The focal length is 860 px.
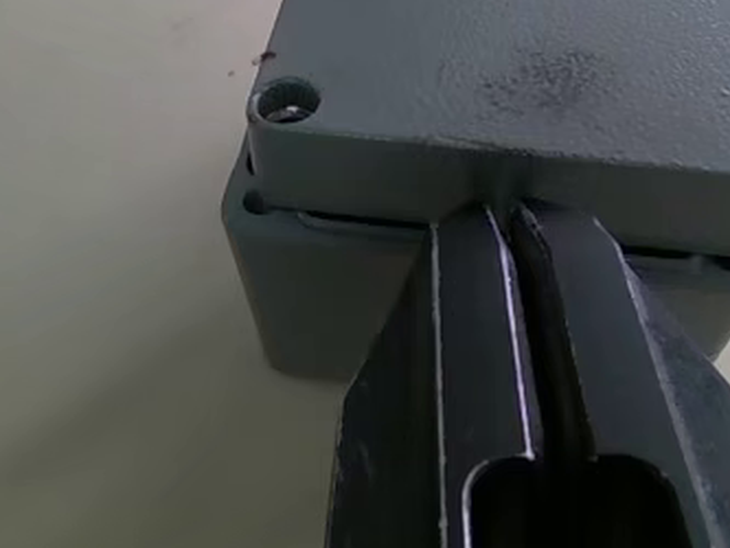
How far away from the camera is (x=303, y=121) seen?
0.096 meters

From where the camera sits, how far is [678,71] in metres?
0.098

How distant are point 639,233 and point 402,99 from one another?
0.104ft

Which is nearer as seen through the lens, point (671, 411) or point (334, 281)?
point (671, 411)

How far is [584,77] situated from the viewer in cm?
9.8

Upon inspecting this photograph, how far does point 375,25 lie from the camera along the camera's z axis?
0.343ft

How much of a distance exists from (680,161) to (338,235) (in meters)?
0.041

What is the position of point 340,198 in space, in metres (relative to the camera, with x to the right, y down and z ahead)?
(-0.003, -0.009, 0.101)

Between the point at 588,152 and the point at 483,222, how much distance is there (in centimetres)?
1.4

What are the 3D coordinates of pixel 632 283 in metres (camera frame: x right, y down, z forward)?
(0.025, 0.001, 0.080)

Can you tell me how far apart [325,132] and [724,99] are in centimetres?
4.6

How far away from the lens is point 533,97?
96mm

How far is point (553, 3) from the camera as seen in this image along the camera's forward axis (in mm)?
107

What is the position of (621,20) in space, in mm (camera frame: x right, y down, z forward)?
(33, -32, 104)

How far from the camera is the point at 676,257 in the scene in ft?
0.332

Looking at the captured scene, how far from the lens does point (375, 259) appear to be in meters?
0.108

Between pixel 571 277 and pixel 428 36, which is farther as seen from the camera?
pixel 428 36

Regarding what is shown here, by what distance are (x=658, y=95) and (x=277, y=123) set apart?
0.044 meters

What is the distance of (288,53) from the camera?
10.2cm
